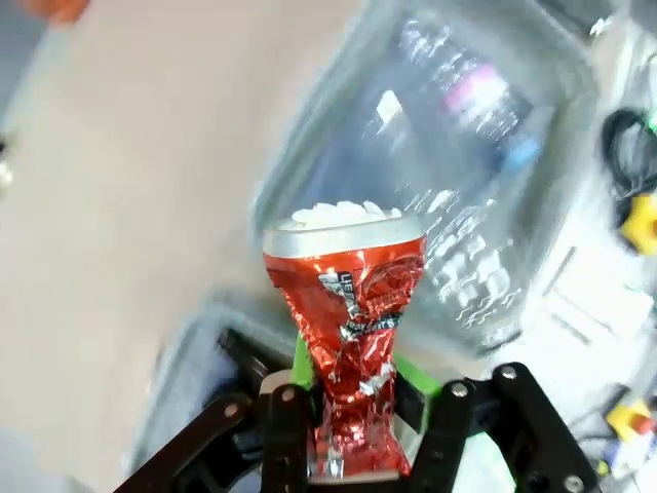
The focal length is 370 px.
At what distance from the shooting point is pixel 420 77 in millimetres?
327

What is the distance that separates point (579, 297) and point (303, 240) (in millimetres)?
522

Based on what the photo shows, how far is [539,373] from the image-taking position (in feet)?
1.682

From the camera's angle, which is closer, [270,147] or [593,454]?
[270,147]

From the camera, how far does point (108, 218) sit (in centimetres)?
33.4

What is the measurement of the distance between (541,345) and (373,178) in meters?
0.402

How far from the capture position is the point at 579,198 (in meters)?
0.489

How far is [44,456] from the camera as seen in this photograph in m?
0.356

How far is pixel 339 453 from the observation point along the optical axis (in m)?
0.114

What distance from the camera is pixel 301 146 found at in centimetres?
33.0

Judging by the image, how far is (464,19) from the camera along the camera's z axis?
29.2cm

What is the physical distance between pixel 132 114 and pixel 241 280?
204 millimetres

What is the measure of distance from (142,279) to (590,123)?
455 mm

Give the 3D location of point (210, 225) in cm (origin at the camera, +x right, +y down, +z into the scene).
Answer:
(-11.2, -2.5, 34.0)

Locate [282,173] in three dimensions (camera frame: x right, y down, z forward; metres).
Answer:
(-0.042, -0.072, 0.332)

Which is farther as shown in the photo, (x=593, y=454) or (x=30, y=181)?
(x=593, y=454)

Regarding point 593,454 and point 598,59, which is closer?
point 598,59

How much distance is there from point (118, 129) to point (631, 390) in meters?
0.915

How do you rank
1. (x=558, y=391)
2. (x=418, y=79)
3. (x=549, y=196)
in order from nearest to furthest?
(x=549, y=196), (x=418, y=79), (x=558, y=391)

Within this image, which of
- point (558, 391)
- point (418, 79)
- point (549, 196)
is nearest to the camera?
point (549, 196)

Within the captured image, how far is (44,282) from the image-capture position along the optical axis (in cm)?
33.7

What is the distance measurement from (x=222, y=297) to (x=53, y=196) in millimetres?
226

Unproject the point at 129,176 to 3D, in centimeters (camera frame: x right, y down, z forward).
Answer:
(-19.9, -7.6, 33.1)
